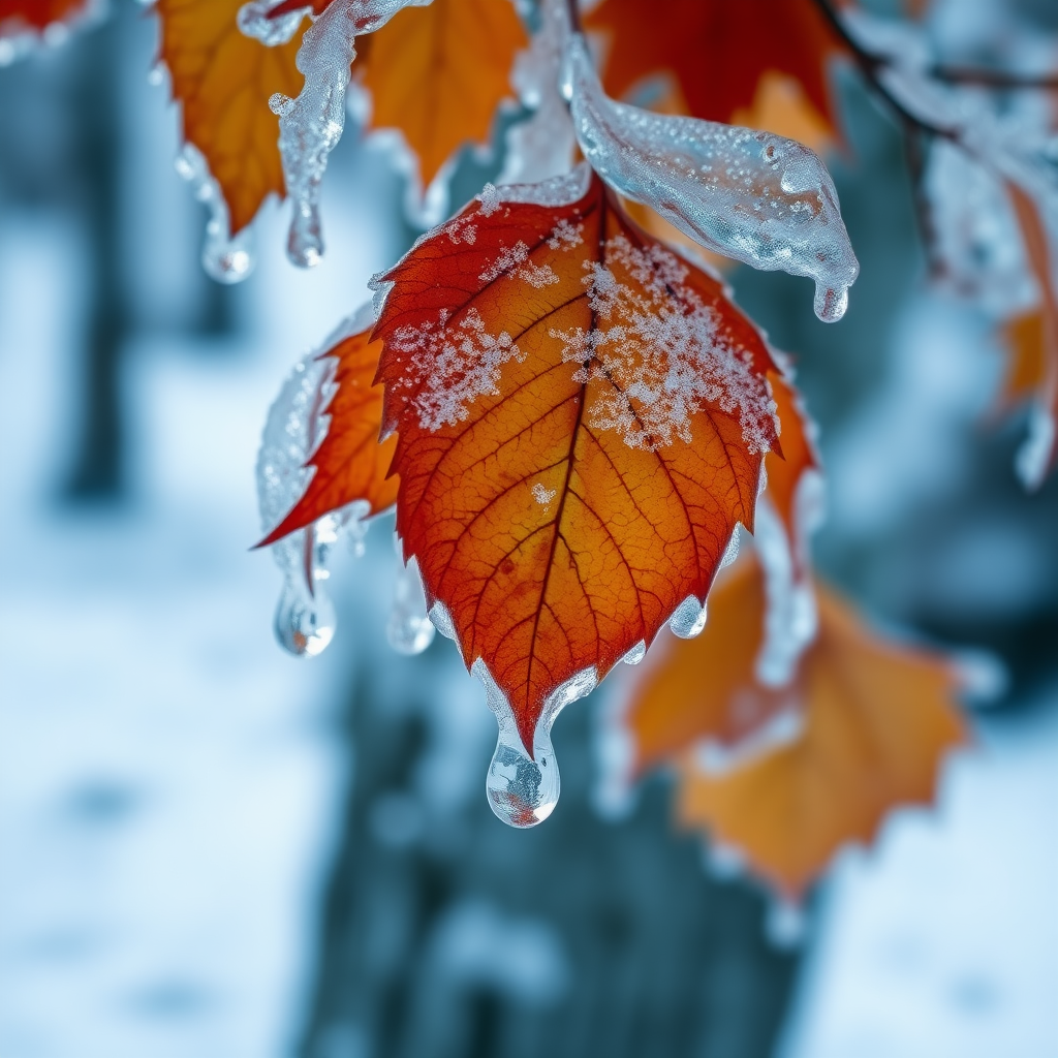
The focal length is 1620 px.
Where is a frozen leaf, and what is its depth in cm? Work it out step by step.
Location: (565, 436)
Edge pixels: (512, 780), (560, 182)
Size in the image = √((560 − 512)² + (780 − 182)²) = 600 px
Real size ≈ 6.9 cm
Depth = focal length × real size / size in the image = 1620 × 6.9 / 600 = 18.6 cm
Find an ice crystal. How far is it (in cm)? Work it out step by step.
Location: (718, 183)
Edge pixels: (564, 88), (858, 268)
Size in the image = √((858 − 564)² + (268 − 88)²) = 345 px
Real size ≈ 4.0 cm
Depth = focal length × real size / size in the image = 1620 × 4.0 / 345 = 18.8 cm
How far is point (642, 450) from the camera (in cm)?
18.5
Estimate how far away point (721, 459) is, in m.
0.18
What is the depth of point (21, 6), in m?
0.27
